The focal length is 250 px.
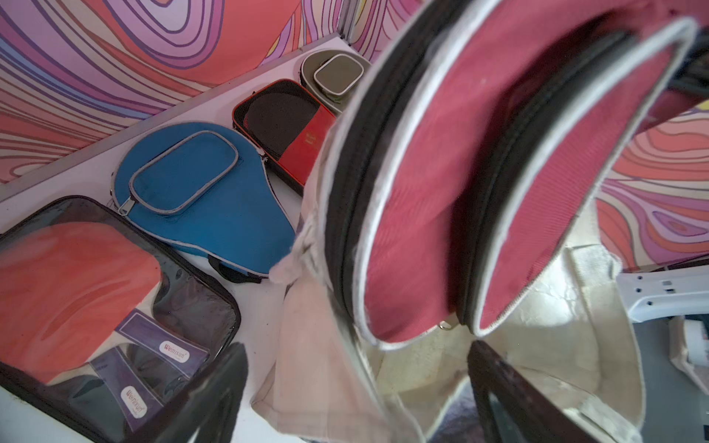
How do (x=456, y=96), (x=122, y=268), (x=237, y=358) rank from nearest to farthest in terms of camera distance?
1. (x=456, y=96)
2. (x=237, y=358)
3. (x=122, y=268)

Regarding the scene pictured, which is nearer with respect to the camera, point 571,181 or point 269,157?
point 571,181

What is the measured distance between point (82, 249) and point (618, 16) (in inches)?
18.95

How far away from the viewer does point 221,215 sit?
37.4 cm

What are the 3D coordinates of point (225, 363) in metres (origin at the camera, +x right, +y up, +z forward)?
(-0.043, -0.045, 0.081)

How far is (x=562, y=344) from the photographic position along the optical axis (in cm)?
25.0

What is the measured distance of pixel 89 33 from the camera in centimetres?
31.9

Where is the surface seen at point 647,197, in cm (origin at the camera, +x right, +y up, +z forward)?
(65.1, 4.2, 55.1)

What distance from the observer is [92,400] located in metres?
0.263

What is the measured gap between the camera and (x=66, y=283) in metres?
0.289

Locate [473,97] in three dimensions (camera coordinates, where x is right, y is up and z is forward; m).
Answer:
(0.029, 0.028, 0.060)

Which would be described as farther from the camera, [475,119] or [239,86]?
[239,86]

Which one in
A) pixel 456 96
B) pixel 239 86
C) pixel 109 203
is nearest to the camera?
pixel 456 96

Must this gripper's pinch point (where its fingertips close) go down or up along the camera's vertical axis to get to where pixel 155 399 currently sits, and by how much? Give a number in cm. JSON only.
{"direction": "down", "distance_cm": 14.1}

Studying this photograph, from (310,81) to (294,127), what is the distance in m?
0.148

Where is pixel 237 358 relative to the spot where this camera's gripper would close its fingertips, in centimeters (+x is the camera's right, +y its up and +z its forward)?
(-4.3, 0.3, -0.6)

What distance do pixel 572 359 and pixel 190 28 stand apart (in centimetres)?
66.8

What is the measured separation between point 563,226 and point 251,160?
0.419 metres

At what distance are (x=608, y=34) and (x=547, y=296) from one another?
0.267 m

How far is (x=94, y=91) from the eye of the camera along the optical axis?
0.359m

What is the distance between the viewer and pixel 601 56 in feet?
0.209

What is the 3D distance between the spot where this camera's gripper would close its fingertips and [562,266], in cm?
26.6

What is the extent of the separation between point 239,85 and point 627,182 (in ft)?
2.871

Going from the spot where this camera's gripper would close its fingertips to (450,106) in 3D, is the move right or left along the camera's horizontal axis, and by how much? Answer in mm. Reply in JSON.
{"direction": "right", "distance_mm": 22}

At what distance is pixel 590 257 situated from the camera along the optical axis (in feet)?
0.806

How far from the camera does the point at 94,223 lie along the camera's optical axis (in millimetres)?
320

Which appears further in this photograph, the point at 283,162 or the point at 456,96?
the point at 283,162
